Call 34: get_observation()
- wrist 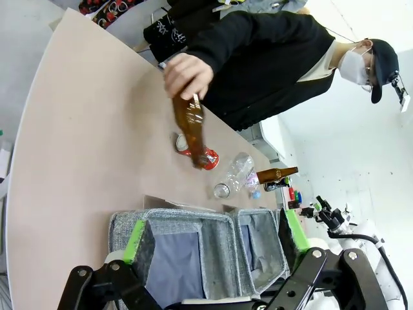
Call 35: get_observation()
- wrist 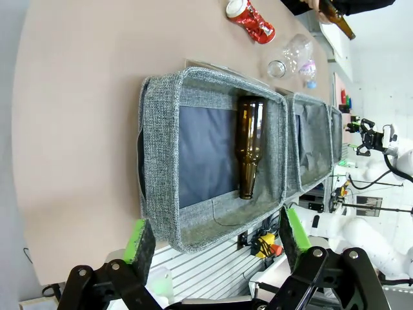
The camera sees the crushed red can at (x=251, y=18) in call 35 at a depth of 0.40 m.
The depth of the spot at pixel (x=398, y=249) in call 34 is 2.30 m.
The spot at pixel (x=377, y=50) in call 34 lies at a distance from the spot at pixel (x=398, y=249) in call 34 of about 3.17 m.
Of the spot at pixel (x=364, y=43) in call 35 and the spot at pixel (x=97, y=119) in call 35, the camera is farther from the spot at pixel (x=364, y=43) in call 35.
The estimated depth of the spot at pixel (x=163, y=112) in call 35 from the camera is 0.24 m.
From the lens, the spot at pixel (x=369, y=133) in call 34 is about 2.95 m away.
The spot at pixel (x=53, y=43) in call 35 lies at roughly 0.20 m from the camera.
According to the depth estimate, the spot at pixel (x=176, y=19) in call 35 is 0.32 m from the camera.
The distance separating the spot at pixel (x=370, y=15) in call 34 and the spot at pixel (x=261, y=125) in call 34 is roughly 3.26 m.
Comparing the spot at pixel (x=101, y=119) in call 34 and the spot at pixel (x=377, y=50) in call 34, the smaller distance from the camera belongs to the spot at pixel (x=101, y=119) in call 34.
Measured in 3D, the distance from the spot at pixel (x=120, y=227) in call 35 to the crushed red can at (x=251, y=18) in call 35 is 0.43 m.
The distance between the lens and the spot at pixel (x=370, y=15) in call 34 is 2.53 m.
